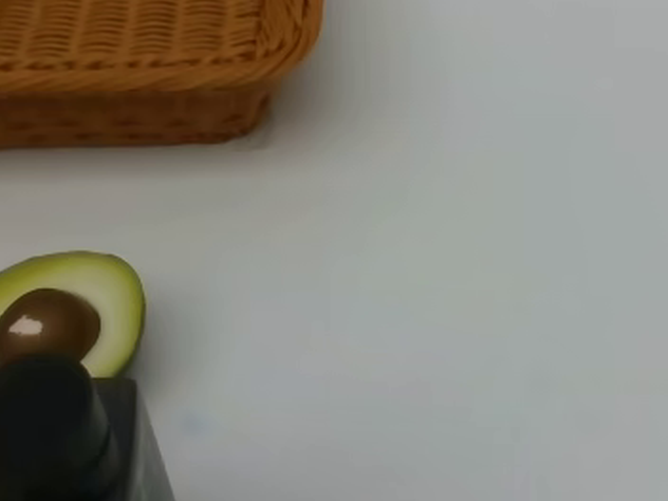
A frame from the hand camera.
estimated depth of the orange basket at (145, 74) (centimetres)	48.5
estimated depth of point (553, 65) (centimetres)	58.7
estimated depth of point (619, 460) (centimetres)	42.6
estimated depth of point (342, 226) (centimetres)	51.4
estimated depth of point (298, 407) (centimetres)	44.9
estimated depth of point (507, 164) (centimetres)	53.8
